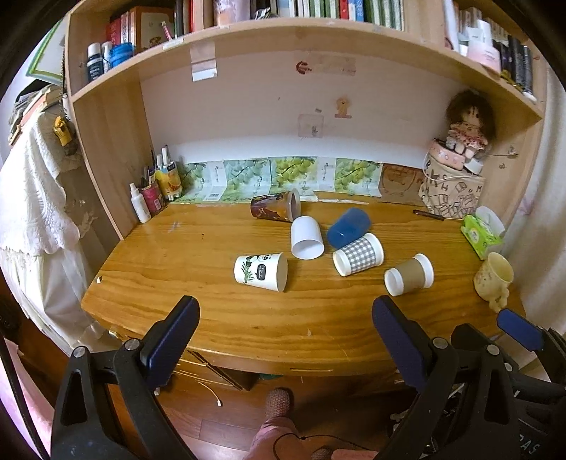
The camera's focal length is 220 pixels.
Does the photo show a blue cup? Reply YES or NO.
YES
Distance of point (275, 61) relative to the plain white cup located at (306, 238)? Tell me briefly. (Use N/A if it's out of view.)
Approximately 48.4 cm.
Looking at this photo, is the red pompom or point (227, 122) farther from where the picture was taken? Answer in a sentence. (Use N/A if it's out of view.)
N/A
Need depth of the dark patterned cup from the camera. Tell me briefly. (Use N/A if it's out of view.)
Close to 51.7 cm.
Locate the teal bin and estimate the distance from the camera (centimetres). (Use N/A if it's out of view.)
N/A
